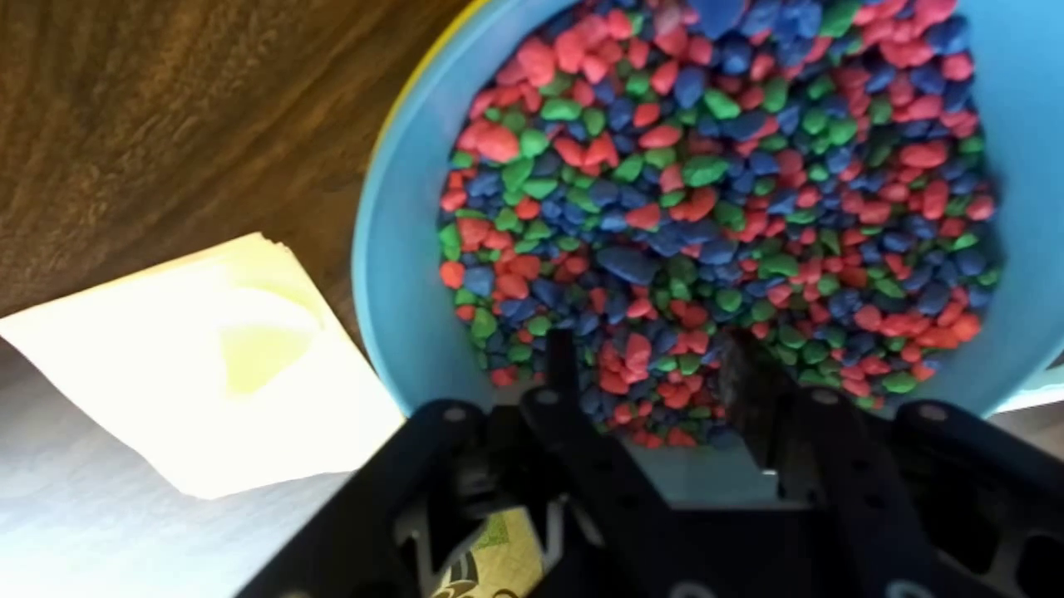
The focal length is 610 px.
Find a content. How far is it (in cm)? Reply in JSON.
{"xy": [707, 192], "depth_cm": 15.1}
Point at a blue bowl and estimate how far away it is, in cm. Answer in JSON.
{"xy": [407, 275], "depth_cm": 15.4}
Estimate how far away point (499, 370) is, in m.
0.188
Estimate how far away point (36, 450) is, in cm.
28.2
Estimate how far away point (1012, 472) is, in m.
0.101
